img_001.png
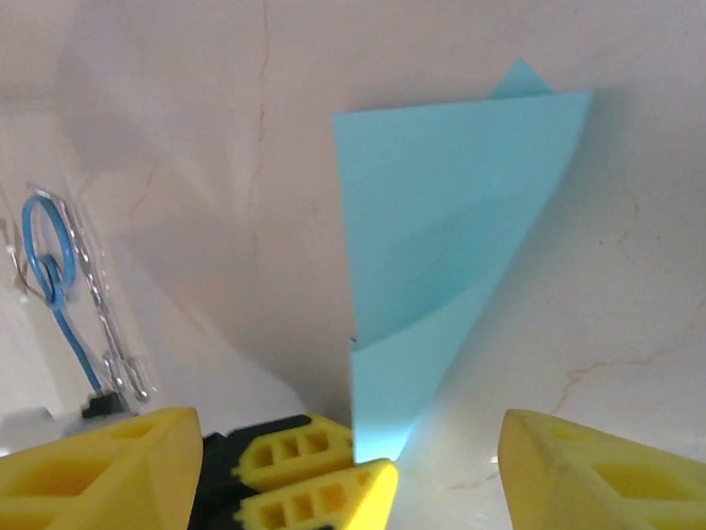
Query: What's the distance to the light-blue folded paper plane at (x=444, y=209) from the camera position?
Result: 16.5 cm
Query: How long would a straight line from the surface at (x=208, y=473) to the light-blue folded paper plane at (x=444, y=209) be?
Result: 14.3 cm
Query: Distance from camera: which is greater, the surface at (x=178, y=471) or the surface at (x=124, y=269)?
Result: The surface at (x=124, y=269)
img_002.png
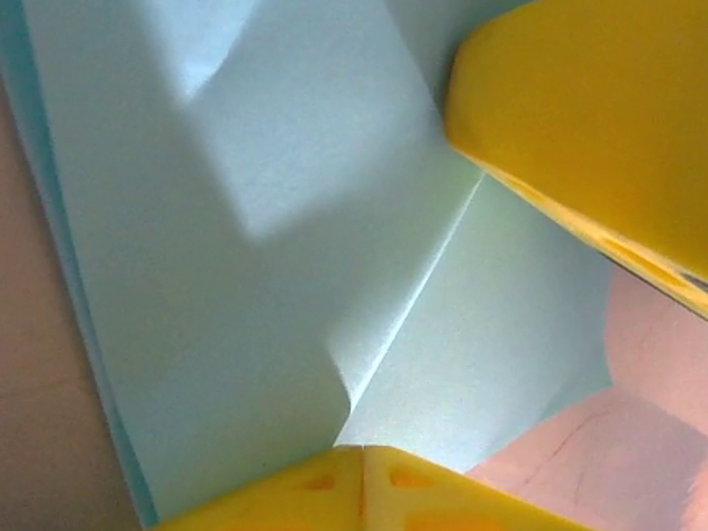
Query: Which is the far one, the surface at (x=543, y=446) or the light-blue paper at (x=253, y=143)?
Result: The surface at (x=543, y=446)
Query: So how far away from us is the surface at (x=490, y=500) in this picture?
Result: 7.4 cm
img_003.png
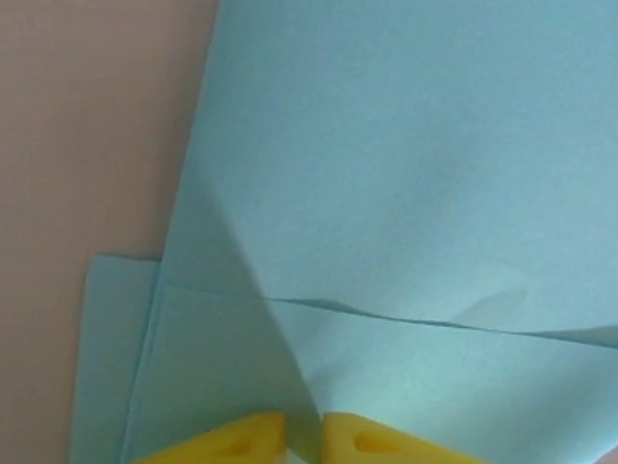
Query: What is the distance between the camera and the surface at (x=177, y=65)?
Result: 8.3 cm
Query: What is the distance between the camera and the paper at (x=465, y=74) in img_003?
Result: 9.2 cm
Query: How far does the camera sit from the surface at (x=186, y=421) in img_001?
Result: 8.6 cm
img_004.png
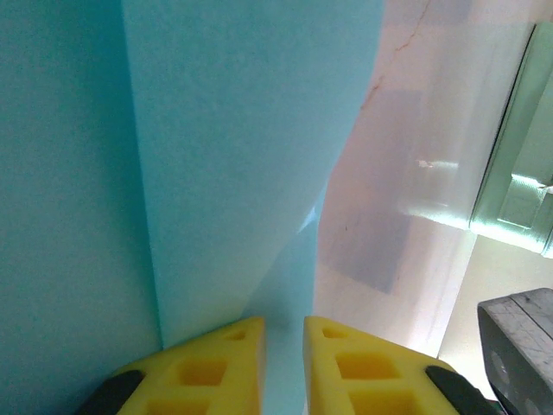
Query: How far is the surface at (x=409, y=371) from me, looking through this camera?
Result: 6.2 cm
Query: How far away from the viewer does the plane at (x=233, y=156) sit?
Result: 7.1 cm
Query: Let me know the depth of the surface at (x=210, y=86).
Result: 6.1 cm
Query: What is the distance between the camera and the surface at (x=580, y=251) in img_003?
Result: 10.1 cm
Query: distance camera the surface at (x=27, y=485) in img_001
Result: 6.6 cm
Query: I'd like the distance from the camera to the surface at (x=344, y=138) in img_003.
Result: 8.9 cm
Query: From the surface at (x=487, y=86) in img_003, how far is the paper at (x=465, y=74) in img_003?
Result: 0.4 cm
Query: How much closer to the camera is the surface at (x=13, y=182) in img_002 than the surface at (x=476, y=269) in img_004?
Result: 53.6 cm
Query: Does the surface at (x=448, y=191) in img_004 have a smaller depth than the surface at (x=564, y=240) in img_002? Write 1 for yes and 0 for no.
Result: 0
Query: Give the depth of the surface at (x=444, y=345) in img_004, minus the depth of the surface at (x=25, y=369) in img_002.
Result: 57.4 cm
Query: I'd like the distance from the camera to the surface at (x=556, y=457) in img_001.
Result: 7.2 cm
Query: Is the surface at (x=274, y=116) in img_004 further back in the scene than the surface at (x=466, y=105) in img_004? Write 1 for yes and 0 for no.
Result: 0
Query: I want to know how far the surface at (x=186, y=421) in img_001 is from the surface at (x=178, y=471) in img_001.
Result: 0.8 cm
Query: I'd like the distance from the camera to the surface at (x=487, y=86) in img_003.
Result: 9.3 cm
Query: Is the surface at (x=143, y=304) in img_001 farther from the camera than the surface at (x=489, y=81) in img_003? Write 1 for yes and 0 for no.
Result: 1
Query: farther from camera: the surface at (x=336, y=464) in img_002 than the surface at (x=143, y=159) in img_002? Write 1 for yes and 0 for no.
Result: 1
